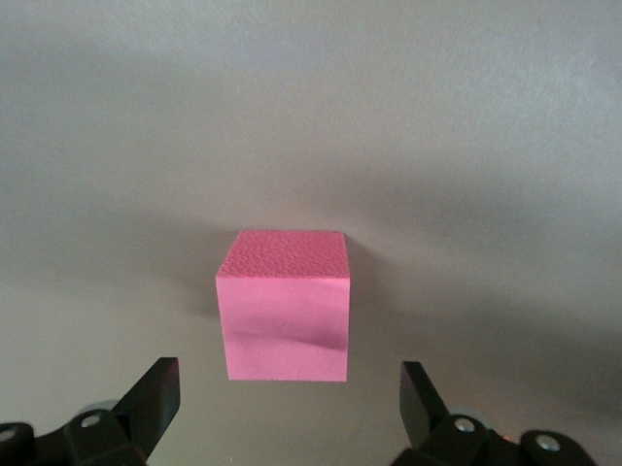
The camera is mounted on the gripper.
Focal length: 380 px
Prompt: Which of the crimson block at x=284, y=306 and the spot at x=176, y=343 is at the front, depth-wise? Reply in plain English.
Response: The nearer to the camera, of the crimson block at x=284, y=306 and the spot at x=176, y=343, is the crimson block at x=284, y=306.

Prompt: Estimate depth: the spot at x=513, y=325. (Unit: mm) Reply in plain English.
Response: The camera sees the spot at x=513, y=325 at a depth of 243 millimetres.

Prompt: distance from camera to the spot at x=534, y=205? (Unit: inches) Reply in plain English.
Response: The distance from the camera to the spot at x=534, y=205 is 8.3 inches.

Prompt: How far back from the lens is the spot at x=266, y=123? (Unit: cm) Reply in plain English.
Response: The spot at x=266, y=123 lies at roughly 19.8 centimetres from the camera.

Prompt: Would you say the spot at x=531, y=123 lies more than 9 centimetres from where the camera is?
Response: Yes

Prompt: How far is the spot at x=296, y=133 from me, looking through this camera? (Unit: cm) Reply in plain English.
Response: Measured from the camera, the spot at x=296, y=133 is 20.0 centimetres away.

